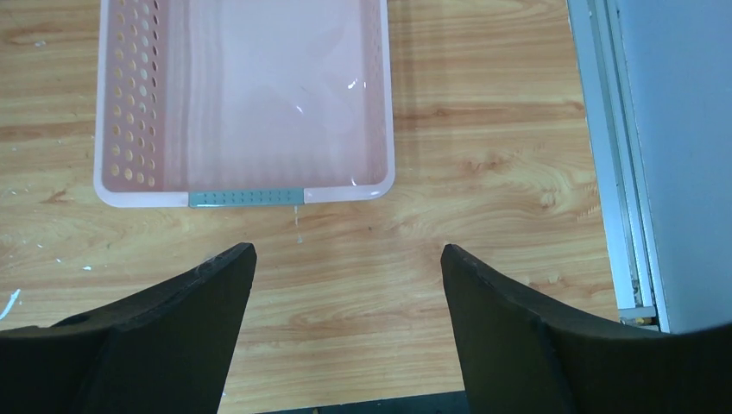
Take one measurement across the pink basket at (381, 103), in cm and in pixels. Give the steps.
True size ~ 20.8 cm
Edges: (97, 103), (391, 103)
Size in the image = 391 - 97 = 294 px
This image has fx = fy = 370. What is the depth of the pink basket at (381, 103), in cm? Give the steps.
Distance = focal length * true size / size in the image = 370 * 20.8 / 294 = 26.2 cm
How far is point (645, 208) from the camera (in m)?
0.40
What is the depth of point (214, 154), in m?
0.34
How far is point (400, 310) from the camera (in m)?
0.34
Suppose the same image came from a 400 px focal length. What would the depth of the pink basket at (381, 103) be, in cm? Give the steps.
Distance = focal length * true size / size in the image = 400 * 20.8 / 294 = 28.3 cm
